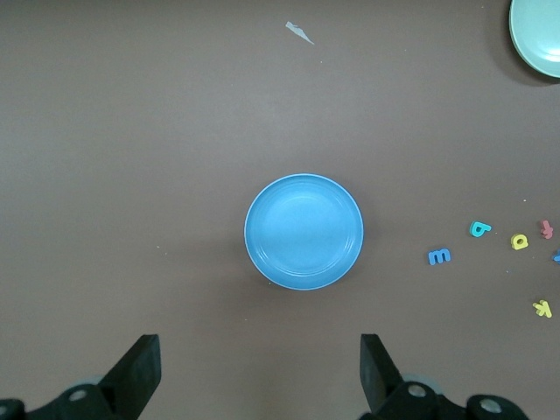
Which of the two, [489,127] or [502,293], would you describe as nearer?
[489,127]

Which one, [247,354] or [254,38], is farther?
[247,354]

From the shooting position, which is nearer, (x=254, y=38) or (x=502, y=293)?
(x=254, y=38)

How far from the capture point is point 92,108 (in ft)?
1.833

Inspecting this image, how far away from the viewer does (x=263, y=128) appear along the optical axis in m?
0.564

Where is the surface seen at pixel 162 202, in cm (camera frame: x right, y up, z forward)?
(-20.7, 1.9, 58.1)

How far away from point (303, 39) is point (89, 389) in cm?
56.0

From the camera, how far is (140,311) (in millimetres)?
609

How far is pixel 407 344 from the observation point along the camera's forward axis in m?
0.618

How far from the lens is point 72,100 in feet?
1.827

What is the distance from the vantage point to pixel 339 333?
2.019ft

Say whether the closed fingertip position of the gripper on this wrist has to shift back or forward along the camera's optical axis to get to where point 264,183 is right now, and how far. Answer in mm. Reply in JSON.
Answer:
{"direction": "forward", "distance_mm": 413}

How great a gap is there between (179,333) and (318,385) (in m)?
0.274

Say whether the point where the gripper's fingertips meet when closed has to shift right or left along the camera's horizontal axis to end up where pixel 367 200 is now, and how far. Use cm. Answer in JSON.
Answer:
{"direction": "right", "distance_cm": 15.6}

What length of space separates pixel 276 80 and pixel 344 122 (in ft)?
0.434

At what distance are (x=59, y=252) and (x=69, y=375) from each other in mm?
236

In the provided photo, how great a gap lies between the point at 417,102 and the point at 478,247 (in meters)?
0.273

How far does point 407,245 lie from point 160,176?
17.41 inches

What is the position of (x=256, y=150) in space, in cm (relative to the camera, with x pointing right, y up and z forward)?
(-4.3, 10.7, 56.9)

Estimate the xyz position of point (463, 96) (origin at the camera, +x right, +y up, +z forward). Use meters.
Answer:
(0.299, 0.194, 0.557)

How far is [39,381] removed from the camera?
628 mm

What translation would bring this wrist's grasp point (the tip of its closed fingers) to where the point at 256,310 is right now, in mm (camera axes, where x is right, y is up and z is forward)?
(-36, -111, 445)

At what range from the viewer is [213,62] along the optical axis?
1.800ft

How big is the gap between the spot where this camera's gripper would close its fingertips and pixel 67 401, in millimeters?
84

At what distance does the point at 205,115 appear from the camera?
56.0cm
